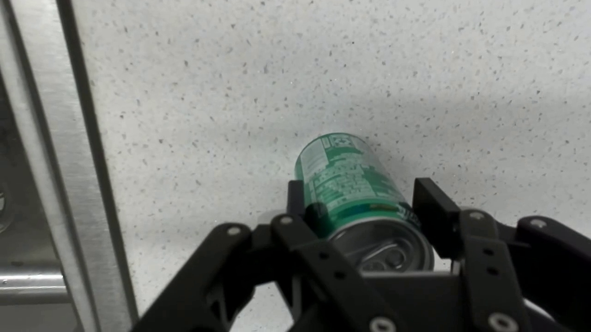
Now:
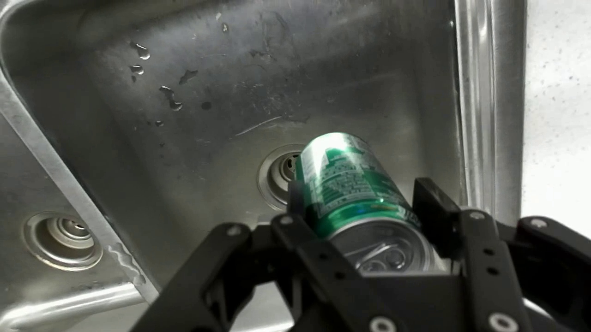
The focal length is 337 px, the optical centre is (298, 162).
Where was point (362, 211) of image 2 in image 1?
moved
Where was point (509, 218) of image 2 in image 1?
[118, 302]
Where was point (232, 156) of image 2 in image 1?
out of view
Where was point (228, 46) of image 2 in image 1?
out of view
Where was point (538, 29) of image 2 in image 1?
[101, 64]
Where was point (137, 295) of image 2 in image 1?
out of view
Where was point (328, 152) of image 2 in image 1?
moved
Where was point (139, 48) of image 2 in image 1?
out of view
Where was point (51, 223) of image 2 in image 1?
out of view
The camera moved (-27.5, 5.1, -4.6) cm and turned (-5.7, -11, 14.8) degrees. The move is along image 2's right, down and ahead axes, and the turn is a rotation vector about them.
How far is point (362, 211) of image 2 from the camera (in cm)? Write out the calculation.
Match in image 1: it moved, so can't triangulate
Depth by eye ≈ 13.5 cm
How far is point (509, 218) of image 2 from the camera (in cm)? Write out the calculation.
Match in image 1: (118, 302)
Lens distortion: small
With the camera's turn undone = (118, 302) rotated by (5.7, 11, -14.8) degrees = (231, 285)
Parallax in x = 231 - 509 = -278 px
Pixels from centre = 231 - 298 = -67 px
Depth = (focal length · move right - pixels from centre · move ahead) / parallax = (337 · (-27.5) - (-67) · (-4.6)) / (-278) = (-9267.5 - 308.2) / (-278) = -9575.7 / (-278) = 34.4 cm
